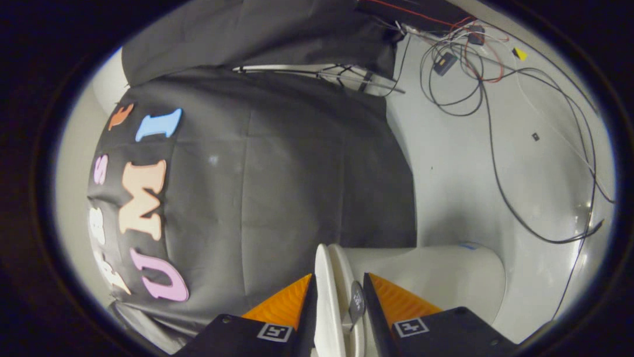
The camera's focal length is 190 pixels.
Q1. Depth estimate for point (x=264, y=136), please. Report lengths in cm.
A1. roughly 57.3 centimeters

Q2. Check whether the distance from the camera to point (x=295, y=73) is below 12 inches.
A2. nope

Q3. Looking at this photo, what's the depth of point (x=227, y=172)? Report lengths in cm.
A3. roughly 55.2 centimeters

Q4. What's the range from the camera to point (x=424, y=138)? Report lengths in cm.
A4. roughly 48.2 centimeters

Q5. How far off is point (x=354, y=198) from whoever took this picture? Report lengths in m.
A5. roughly 0.557 meters

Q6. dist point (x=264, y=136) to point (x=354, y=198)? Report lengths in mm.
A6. roughly 361 millimeters

